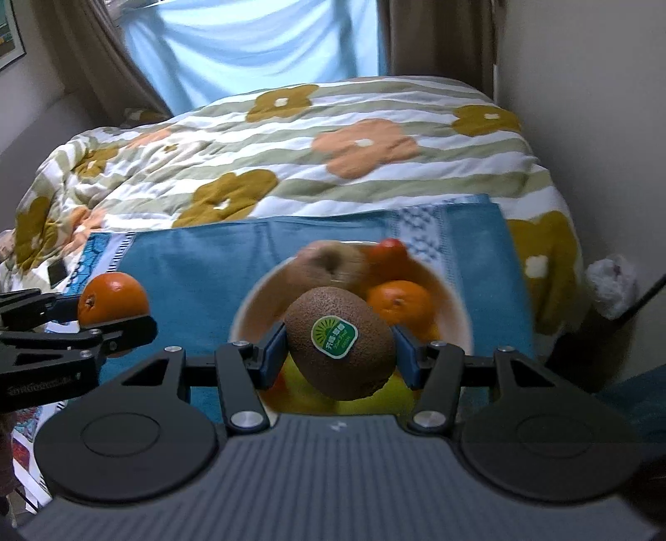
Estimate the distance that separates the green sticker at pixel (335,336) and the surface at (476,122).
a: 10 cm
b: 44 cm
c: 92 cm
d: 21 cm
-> c: 92 cm
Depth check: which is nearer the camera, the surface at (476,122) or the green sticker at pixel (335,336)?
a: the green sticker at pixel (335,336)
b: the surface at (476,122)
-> a: the green sticker at pixel (335,336)
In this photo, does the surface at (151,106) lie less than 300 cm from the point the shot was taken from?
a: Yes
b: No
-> a: Yes
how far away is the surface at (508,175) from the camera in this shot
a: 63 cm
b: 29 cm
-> a: 63 cm
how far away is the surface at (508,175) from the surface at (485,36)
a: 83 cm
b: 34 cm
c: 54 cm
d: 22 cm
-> a: 83 cm
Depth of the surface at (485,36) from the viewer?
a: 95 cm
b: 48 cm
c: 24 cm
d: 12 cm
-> a: 95 cm
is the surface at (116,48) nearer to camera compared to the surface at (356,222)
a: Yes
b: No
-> b: No
